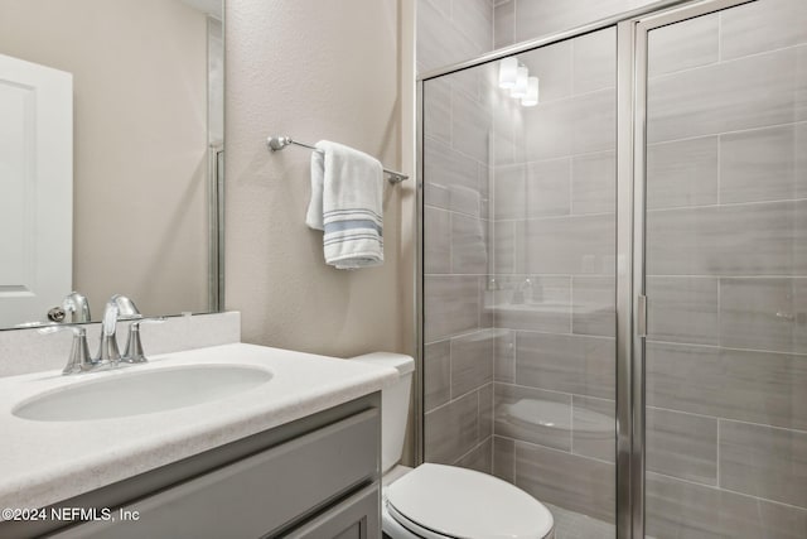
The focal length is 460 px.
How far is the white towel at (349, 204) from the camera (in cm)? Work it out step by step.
Endpoints: (343, 144), (343, 269)
True span ≈ 37.2 cm
Span in pixels = 269 - 144 = 125 px
Distance from the camera = focal length · true span / span in pixels = 460 · 37.2 / 125 = 136.9 cm
